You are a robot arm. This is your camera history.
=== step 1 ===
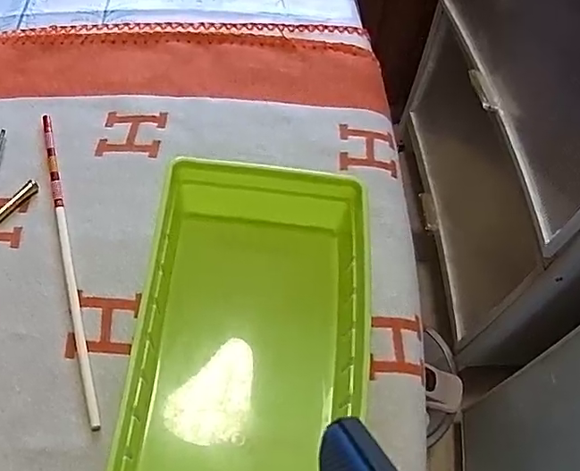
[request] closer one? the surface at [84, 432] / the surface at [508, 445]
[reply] the surface at [84, 432]
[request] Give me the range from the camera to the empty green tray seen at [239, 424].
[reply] 283 mm
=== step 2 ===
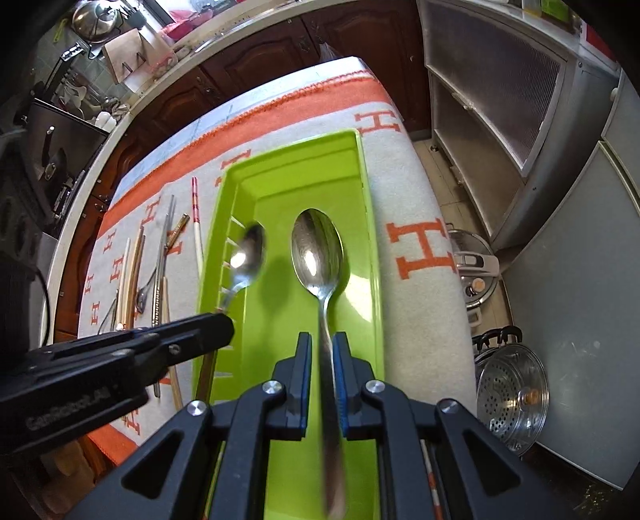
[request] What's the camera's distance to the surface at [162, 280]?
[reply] 242 mm
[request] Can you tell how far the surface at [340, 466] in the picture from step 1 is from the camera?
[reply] 113 mm
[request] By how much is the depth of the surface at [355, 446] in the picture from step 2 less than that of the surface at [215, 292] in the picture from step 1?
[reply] 195 mm
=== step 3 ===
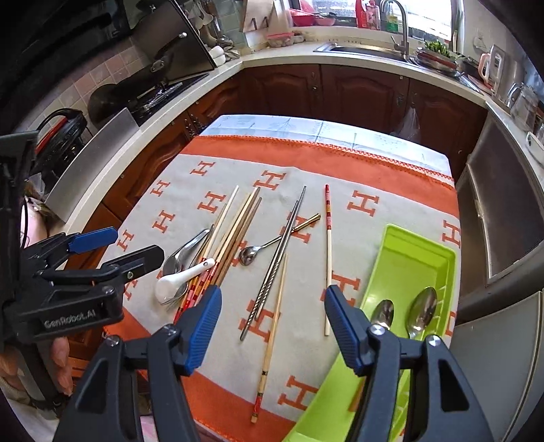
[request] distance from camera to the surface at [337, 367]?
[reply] 204 mm
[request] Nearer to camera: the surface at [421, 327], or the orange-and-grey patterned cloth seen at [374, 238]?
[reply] the surface at [421, 327]
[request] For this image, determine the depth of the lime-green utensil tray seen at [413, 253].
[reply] 247 mm
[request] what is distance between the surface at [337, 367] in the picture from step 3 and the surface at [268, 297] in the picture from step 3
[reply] 130 mm
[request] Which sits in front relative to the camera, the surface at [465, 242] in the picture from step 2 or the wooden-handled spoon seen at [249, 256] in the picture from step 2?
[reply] the wooden-handled spoon seen at [249, 256] in the picture from step 2
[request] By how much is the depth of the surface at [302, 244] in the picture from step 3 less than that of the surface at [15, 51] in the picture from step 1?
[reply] 118 mm
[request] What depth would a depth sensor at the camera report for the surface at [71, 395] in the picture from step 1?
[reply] 278 mm
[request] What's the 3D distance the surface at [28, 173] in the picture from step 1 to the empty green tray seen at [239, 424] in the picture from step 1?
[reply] 228 mm
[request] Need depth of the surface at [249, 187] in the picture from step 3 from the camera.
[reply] 379 mm
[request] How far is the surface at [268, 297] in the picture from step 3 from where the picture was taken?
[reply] 270 mm
